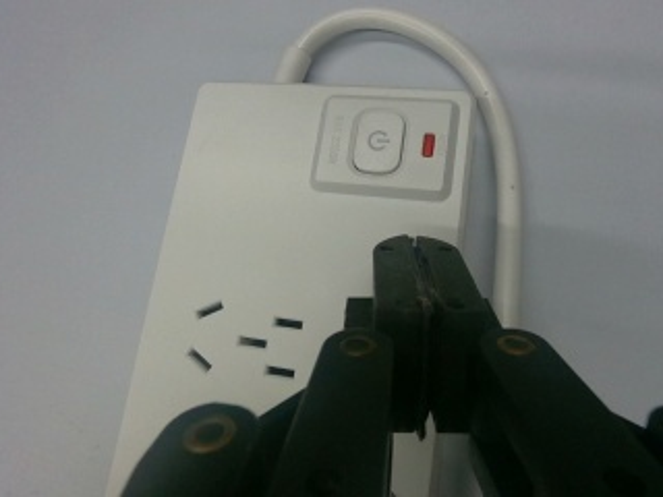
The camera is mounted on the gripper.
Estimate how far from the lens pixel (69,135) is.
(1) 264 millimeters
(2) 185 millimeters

2

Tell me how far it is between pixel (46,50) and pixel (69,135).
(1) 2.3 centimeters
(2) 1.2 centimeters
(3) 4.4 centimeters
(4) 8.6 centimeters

3

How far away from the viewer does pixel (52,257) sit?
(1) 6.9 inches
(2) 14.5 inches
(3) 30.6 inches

1

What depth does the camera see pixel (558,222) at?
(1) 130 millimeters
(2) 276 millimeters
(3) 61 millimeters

1

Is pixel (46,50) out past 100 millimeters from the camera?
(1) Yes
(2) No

1

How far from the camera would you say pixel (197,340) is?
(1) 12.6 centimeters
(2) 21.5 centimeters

1

